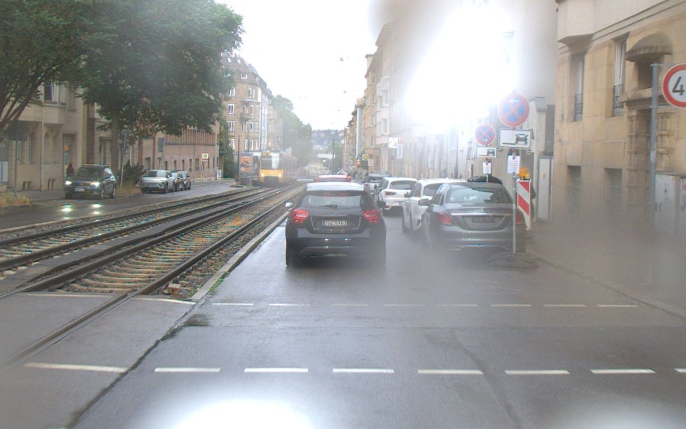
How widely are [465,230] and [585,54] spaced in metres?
10.2

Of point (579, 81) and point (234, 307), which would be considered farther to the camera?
point (579, 81)

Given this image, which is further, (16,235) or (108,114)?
(108,114)

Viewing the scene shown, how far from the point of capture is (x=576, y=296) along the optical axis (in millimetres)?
11623

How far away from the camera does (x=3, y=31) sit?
2919cm

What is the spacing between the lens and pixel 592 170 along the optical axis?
22.4 metres

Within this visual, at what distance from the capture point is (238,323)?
30.9ft

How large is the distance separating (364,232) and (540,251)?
14.9ft

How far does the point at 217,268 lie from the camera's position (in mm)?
15780

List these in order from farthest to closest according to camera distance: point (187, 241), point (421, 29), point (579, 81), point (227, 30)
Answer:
1. point (421, 29)
2. point (227, 30)
3. point (579, 81)
4. point (187, 241)

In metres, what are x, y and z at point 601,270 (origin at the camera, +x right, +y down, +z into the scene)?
(4.02, 0.83, 13.78)

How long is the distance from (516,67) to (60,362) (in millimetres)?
26358

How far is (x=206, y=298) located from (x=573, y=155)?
15425 mm

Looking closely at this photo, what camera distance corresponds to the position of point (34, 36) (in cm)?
2988

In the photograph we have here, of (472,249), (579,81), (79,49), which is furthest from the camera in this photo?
(79,49)

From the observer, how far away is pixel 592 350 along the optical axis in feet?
26.3

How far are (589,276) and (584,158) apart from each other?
1026 cm

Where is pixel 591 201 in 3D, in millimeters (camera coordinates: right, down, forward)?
(6332, -322, 22480)

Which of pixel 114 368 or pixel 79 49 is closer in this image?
pixel 114 368

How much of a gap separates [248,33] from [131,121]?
882 centimetres

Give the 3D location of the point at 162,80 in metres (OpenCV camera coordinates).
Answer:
(-10.61, -7.49, 52.01)

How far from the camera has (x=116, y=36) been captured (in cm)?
3419

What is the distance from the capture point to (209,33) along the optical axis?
165 feet
